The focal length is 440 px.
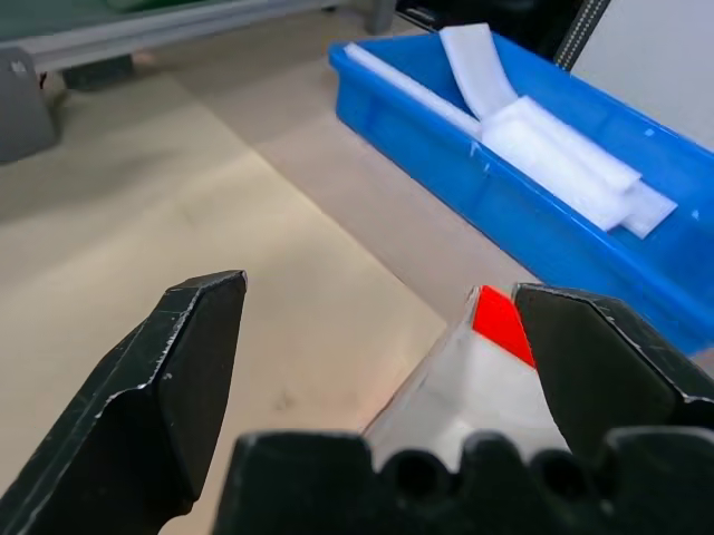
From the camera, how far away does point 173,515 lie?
0.07 m

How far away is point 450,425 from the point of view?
21.8 centimetres

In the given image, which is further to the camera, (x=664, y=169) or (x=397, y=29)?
(x=397, y=29)

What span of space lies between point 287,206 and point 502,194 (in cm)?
15.2

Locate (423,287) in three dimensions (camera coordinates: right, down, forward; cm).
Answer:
(4.6, 1.3, 29.2)

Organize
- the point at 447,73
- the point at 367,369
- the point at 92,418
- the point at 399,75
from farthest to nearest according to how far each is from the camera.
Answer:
1. the point at 447,73
2. the point at 399,75
3. the point at 367,369
4. the point at 92,418

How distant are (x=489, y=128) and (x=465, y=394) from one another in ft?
0.95

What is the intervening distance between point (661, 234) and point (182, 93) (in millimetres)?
442

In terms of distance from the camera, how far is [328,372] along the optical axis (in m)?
0.23

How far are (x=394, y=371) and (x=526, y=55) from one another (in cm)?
39.8

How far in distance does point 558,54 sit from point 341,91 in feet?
1.54

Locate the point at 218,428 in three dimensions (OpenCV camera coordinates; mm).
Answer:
(-24, 28, 77)

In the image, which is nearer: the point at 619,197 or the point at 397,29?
the point at 619,197

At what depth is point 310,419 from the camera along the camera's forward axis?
8.41 inches

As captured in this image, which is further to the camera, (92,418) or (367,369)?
(367,369)

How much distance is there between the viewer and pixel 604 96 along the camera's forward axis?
1.430 feet

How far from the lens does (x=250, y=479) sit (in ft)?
0.15

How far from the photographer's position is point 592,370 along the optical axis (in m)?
0.07

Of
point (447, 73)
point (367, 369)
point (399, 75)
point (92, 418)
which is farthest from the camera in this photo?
point (447, 73)

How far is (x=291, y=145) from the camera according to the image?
380 millimetres

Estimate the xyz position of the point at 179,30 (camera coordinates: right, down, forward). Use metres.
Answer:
(-0.132, -0.180, 0.333)

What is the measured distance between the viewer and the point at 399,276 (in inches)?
11.61

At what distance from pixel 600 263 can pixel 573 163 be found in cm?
15.0
